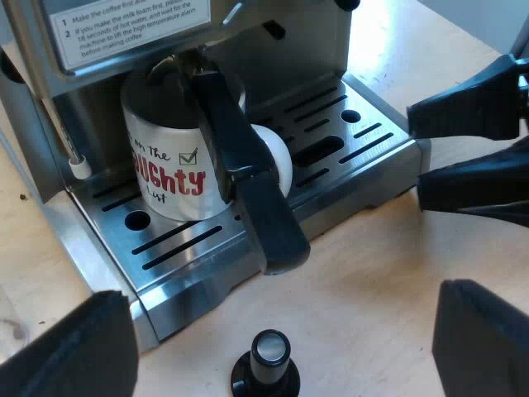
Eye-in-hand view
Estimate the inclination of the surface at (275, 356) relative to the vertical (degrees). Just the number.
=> 81
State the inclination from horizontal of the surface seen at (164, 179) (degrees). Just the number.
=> 89
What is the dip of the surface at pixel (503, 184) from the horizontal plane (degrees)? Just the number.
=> 74
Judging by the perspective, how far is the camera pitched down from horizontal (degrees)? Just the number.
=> 50
